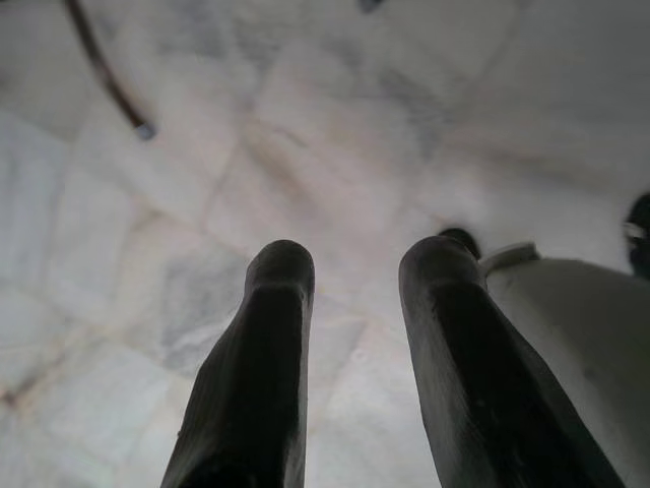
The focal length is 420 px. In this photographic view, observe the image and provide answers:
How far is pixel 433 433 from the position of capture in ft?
0.252

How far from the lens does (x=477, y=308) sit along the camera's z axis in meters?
0.068

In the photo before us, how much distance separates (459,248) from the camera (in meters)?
0.090

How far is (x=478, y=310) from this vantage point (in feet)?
0.222

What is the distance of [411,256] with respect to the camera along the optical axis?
0.095 meters

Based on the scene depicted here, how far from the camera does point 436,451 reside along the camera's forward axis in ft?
0.248

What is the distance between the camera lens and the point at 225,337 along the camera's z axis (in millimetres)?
67

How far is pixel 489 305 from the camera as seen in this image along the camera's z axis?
0.227 ft
